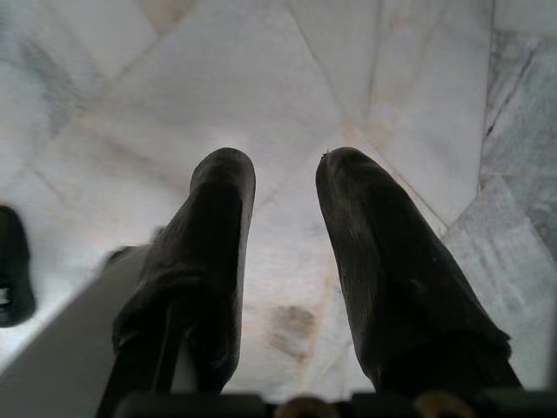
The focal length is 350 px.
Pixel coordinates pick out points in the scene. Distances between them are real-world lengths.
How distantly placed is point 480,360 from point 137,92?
65.9 centimetres

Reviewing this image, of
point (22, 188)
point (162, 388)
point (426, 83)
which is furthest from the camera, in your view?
point (426, 83)

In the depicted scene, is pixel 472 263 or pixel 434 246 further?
pixel 472 263

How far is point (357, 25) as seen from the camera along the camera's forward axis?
676 mm

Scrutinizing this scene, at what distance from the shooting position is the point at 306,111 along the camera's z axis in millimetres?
666

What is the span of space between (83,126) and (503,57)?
0.833m

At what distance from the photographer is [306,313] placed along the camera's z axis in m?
0.703

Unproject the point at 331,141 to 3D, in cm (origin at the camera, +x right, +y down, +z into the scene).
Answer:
(10.3, -11.7, 67.8)

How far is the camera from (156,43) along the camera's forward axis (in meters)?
0.621

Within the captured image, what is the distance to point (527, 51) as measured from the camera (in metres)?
0.743

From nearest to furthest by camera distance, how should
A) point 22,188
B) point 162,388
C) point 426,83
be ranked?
1. point 162,388
2. point 22,188
3. point 426,83

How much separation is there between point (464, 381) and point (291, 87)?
0.641m

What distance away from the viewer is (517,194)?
76.4 centimetres

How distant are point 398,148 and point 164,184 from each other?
45.4 cm

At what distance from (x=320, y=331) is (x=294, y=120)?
41.9 cm

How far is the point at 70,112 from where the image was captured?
604 millimetres

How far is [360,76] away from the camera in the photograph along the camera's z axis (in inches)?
26.77

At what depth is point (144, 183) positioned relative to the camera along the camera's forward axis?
63.0 cm

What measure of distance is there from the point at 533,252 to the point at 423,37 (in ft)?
1.734

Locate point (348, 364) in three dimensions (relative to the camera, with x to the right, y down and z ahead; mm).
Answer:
(147, 333, 726)

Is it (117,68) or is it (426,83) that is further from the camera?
(426,83)

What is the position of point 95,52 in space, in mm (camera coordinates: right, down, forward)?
(-312, -257, 607)

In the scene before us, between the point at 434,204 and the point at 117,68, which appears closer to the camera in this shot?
the point at 117,68
